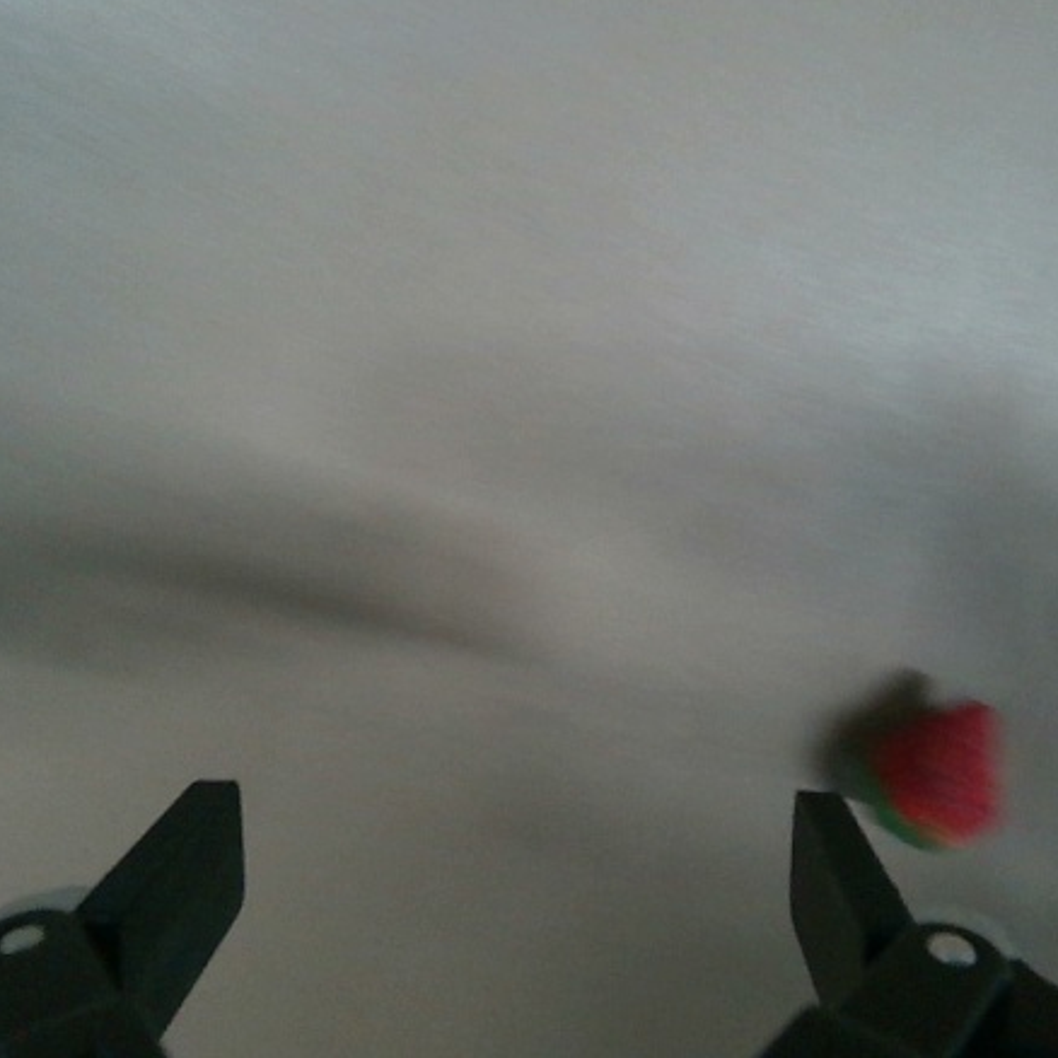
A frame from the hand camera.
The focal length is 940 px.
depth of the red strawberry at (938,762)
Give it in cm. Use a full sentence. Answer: From where the picture was taken, the red strawberry at (938,762) is about 23cm away.
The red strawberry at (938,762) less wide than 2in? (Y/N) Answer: Y
